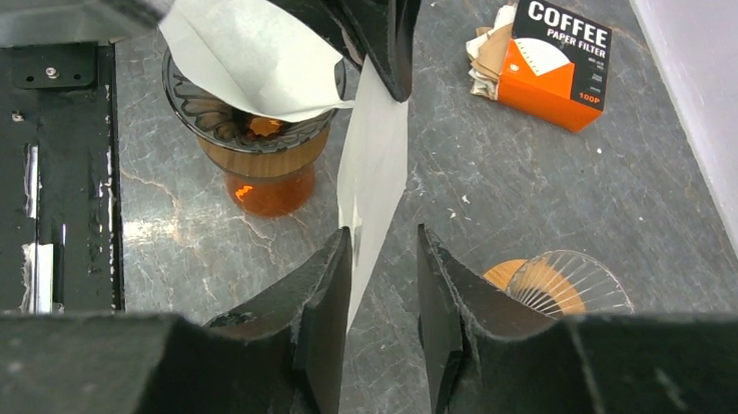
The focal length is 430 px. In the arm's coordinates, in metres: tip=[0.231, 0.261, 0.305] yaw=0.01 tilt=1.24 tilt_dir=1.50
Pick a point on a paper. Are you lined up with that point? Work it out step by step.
Paper: at (250, 54)
Going straight down, the gripper lands at: (316, 304)
Offset right in the image ≈ -0.066 m
Offset up in the image ≈ 0.147 m
Image right, in the arm's axes = (cos(yaw), sin(yaw)) = (cos(0.01), sin(0.01)) = (1.000, 0.010)
Image up, in the arm's axes = (-sin(yaw), cos(yaw)) = (-0.010, 1.000)
Move = offset right × image right + offset up × image up = -0.066 × (1.000, 0.010) + 0.147 × (-0.010, 1.000) = (-0.067, 0.146) m
Goal = tip + move = (0.231, 0.261) + (-0.067, 0.146) = (0.164, 0.407) m
Distance to move = √((-0.067)² + 0.146²) = 0.161 m
Lined up (within 0.02 m)? 0.161 ≥ 0.02, so no
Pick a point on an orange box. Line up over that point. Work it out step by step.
Orange box: at (554, 72)
Going straight down, the gripper lands at: (316, 304)
Offset right in the image ≈ 0.258 m
Offset up in the image ≈ 0.264 m
Image right, in the arm's axes = (cos(yaw), sin(yaw)) = (cos(0.01), sin(0.01)) = (1.000, 0.010)
Image up, in the arm's axes = (-sin(yaw), cos(yaw)) = (-0.010, 1.000)
Move = offset right × image right + offset up × image up = 0.258 × (1.000, 0.010) + 0.264 × (-0.010, 1.000) = (0.255, 0.267) m
Goal = tip + move = (0.231, 0.261) + (0.255, 0.267) = (0.486, 0.528) m
Distance to move = √(0.255² + 0.267²) = 0.369 m
Lined up before moving (within 0.02 m)? 0.369 ≥ 0.02, so no
